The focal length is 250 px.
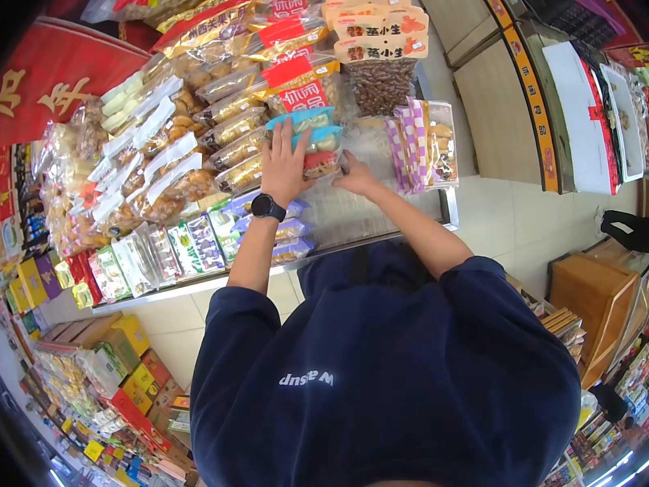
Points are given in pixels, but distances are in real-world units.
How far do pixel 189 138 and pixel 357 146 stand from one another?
0.421 m

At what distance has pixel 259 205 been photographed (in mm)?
430

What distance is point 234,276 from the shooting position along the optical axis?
1.316ft

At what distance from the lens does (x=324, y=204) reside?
0.661m

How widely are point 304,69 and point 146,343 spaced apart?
8.421 feet

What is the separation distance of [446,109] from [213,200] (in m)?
0.647

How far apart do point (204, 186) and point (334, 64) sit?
1.376 feet

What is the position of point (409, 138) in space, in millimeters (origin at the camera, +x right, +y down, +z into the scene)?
(180, -226, 476)

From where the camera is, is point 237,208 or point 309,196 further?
point 309,196

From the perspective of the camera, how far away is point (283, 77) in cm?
38.5

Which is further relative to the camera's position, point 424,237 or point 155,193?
point 155,193

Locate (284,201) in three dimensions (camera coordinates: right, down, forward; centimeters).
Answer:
(-7.4, -7.8, 45.4)

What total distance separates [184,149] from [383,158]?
503 millimetres

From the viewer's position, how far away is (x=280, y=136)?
1.539ft

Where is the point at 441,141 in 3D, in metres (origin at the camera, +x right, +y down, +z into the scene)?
(0.243, -0.217, 0.450)

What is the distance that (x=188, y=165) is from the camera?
46.0 cm

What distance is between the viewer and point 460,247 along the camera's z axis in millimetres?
366

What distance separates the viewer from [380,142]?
60.4 cm

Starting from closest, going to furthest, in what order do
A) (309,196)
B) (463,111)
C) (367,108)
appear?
1. (367,108)
2. (309,196)
3. (463,111)

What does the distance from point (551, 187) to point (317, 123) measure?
911mm

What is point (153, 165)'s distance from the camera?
49.5 cm

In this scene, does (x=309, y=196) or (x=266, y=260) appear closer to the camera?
(x=266, y=260)

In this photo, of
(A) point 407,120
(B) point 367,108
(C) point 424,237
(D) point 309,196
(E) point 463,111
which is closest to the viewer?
(C) point 424,237
